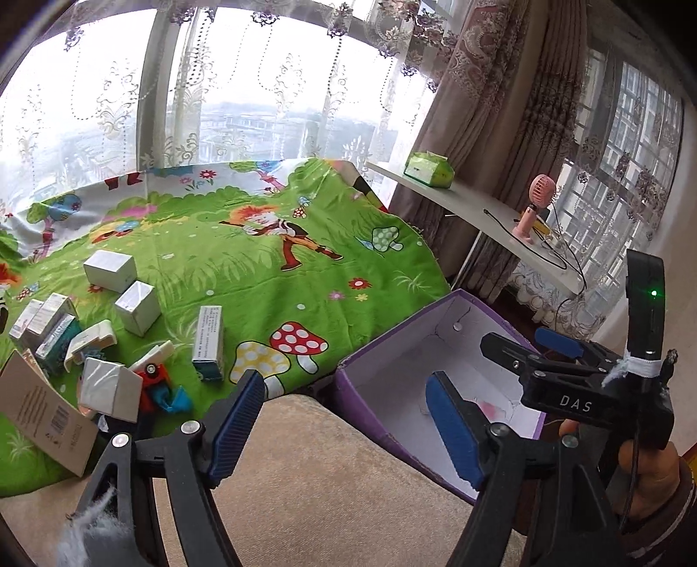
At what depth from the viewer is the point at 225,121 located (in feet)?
1.780

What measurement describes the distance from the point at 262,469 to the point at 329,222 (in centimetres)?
44.0

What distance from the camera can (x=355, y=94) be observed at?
2.193ft

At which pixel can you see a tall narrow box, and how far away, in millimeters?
[208,344], 223 millimeters

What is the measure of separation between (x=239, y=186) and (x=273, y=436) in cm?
60.7

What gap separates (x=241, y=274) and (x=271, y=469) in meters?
0.281

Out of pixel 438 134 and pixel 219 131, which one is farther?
pixel 438 134

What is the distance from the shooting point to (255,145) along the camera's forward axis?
2.109ft

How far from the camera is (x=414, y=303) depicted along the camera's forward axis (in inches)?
15.40

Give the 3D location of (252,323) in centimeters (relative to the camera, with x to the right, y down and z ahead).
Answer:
(-10.5, 2.5, 29.6)

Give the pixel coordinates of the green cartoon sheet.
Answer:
[270,271]

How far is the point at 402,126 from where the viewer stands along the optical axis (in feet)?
2.781

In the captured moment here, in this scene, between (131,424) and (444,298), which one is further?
(444,298)

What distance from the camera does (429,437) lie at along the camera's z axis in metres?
0.336

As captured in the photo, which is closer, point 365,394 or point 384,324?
point 384,324

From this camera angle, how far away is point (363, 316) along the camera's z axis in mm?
349

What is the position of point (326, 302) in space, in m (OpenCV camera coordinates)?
(-0.023, 0.001, 0.355)

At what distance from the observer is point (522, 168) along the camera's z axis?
42.90 inches

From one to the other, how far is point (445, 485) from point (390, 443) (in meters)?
0.069
